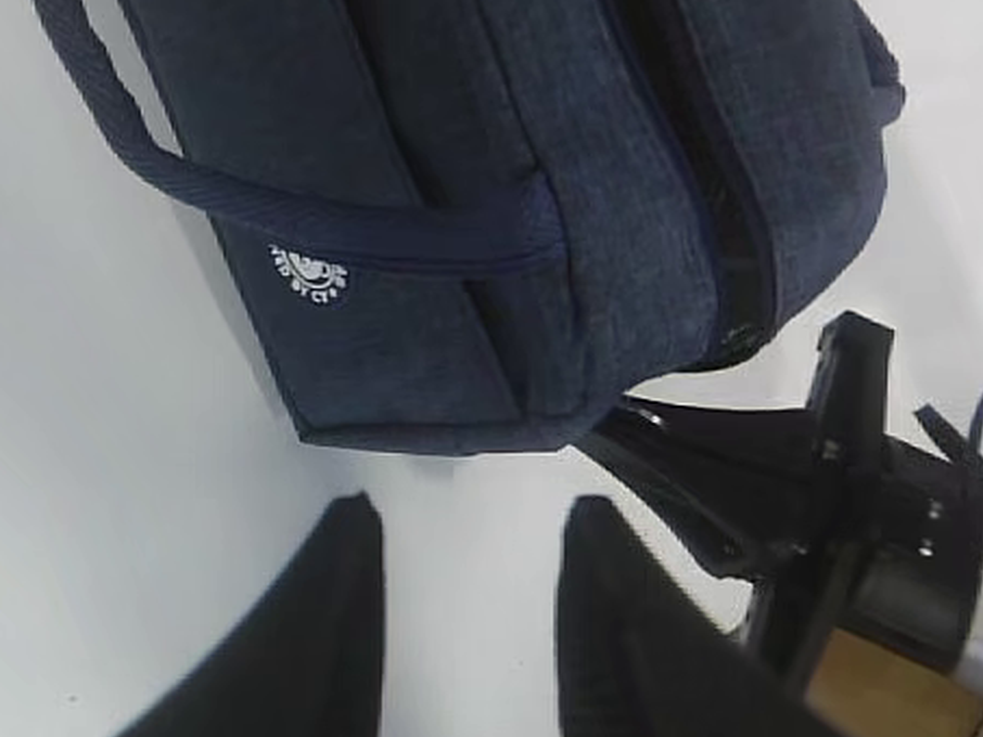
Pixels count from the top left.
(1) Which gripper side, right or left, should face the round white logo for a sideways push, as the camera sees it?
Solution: Left.
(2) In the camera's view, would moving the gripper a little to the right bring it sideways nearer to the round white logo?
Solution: No.
